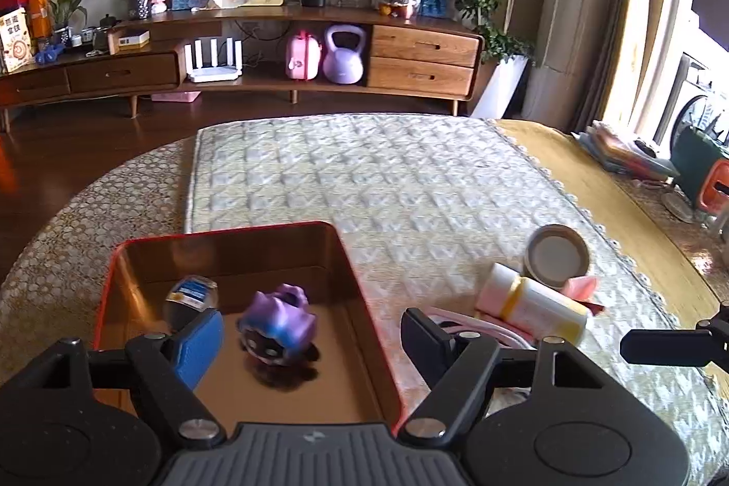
Between the claim that the round lid is further left than the purple toy and the claim that the purple toy is further left than the round lid, which is mistaken, the second claim or the first claim?
The first claim.
Reading the picture like a line of English text, which of the purple toy or the round lid would you reach first?
The purple toy.
